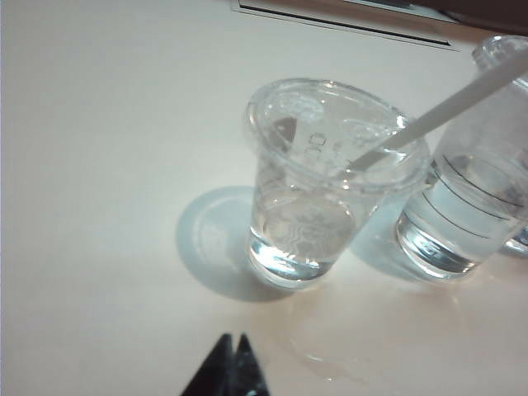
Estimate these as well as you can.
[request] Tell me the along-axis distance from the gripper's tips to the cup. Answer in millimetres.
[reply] 125 millimetres or so.
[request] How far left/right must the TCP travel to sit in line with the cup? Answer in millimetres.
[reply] 36 millimetres to the right to line up with the cup.
